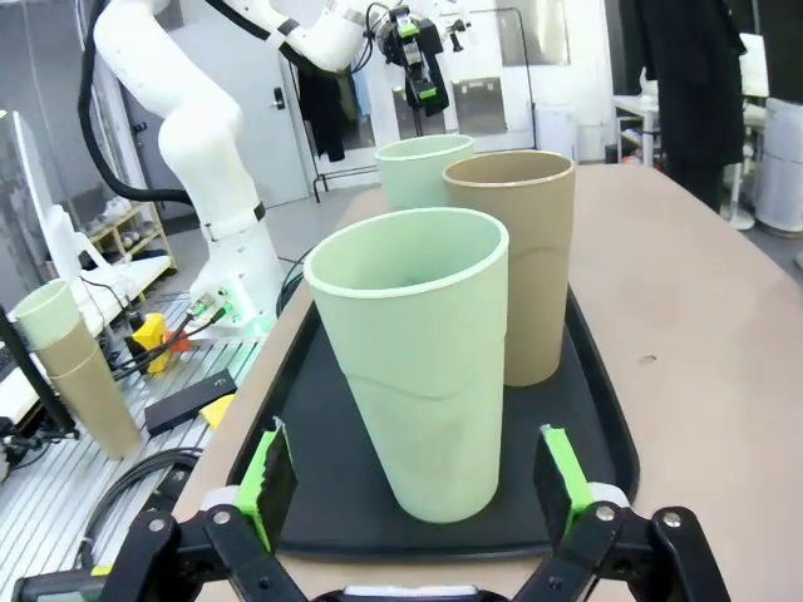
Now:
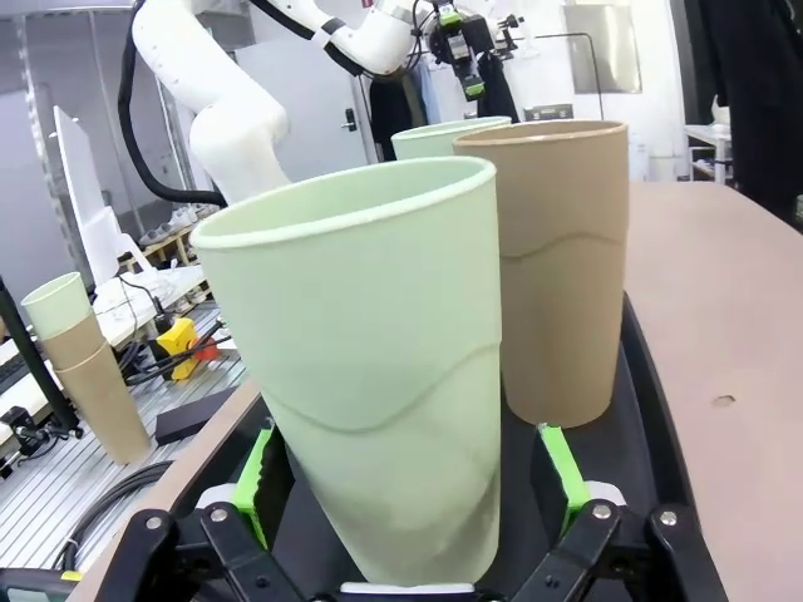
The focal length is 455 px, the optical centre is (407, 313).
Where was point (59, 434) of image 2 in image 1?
[52, 438]
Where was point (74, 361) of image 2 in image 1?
[69, 367]
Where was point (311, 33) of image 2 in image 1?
[267, 33]
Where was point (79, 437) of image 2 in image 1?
[76, 438]
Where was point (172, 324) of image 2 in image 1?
[144, 320]
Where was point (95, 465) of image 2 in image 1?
[90, 464]
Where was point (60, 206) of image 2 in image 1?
[2, 207]
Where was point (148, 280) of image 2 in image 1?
[107, 277]
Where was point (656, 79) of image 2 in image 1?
[585, 52]
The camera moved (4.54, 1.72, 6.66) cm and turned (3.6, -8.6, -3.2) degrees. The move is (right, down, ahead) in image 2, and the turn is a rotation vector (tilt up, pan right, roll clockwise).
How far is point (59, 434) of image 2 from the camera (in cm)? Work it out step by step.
In image 1: (52, 438)
Lens distortion: too large to triangulate
Depth: about 48.8 cm
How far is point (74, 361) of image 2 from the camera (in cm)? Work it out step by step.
In image 1: (69, 367)
Lens distortion: too large to triangulate
Depth: about 42.7 cm
